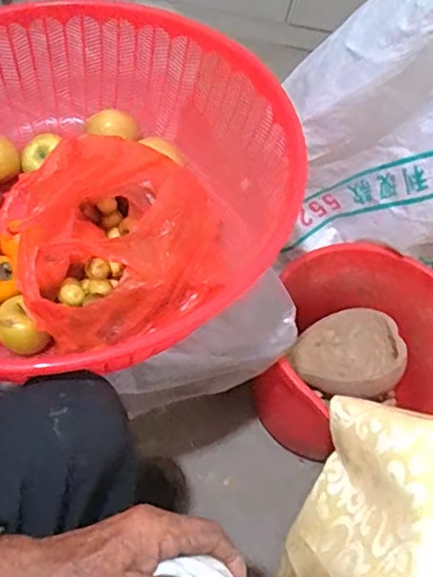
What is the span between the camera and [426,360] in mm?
902

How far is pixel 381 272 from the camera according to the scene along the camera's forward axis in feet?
2.993

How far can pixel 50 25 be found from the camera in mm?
791

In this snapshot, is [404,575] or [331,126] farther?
[331,126]

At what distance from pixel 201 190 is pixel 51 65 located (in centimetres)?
35.4

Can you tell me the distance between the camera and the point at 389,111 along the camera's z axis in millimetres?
755

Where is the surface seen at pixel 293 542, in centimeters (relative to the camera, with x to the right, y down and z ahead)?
(7.7, 27.4, 64.7)

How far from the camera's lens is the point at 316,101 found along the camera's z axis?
2.540 feet

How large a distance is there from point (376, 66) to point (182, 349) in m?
0.378

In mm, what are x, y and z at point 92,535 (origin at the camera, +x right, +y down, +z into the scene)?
(-73, 143, 326)

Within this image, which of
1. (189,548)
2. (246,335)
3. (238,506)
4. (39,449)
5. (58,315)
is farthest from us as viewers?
(238,506)

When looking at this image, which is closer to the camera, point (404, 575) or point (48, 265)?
point (404, 575)

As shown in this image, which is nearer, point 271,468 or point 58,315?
point 58,315

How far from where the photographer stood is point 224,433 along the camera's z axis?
37.45 inches

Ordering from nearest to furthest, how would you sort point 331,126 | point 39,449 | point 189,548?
point 189,548, point 39,449, point 331,126

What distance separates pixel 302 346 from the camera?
97.0cm

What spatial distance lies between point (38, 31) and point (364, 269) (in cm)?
57.9

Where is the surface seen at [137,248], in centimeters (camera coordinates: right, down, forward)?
(-8.2, -3.9, 57.6)

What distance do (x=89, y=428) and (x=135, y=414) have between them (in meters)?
0.334

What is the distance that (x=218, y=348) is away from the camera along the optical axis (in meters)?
0.689

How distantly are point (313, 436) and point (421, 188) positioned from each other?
39.4cm

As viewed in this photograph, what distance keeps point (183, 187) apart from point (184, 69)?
212 millimetres

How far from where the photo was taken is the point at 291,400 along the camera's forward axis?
915mm
